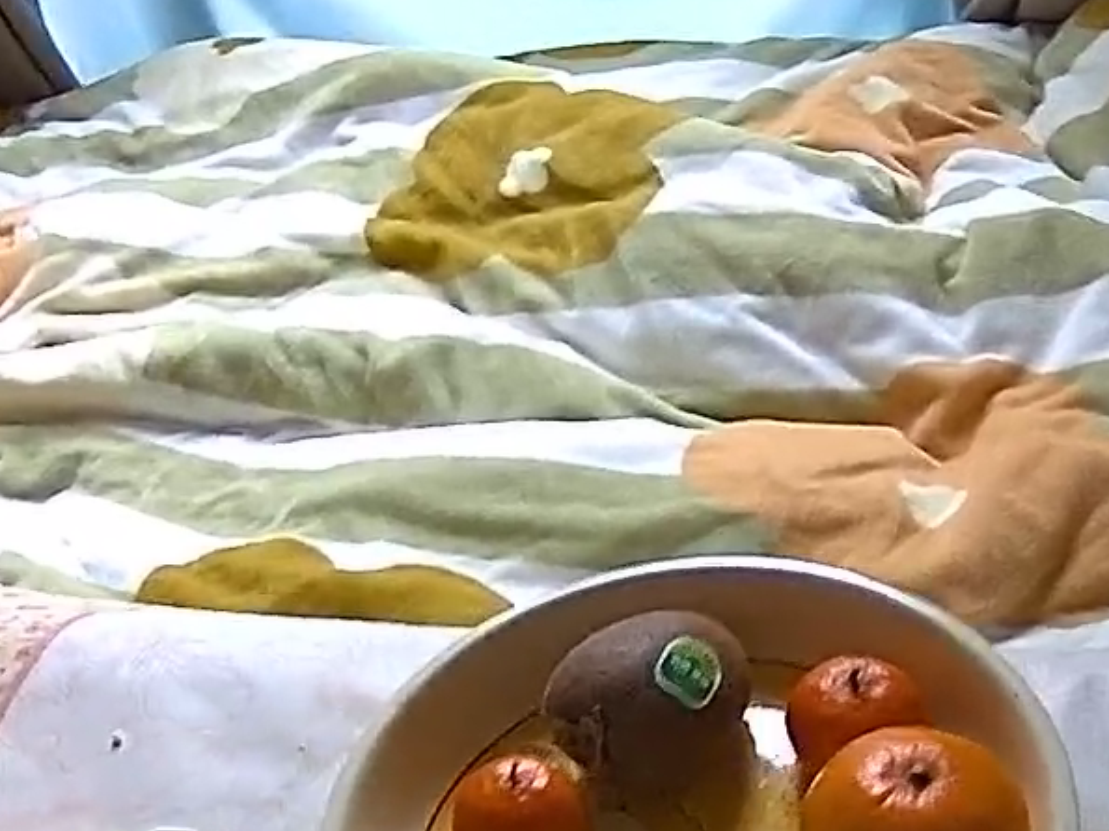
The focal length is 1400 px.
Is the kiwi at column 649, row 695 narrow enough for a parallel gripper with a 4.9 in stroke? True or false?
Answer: True.
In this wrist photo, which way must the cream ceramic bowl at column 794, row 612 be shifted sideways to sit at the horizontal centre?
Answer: Left.
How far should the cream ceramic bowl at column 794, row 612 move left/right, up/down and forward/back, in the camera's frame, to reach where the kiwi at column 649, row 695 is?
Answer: 1.8 in left, 0.8 in down, 1.9 in back.
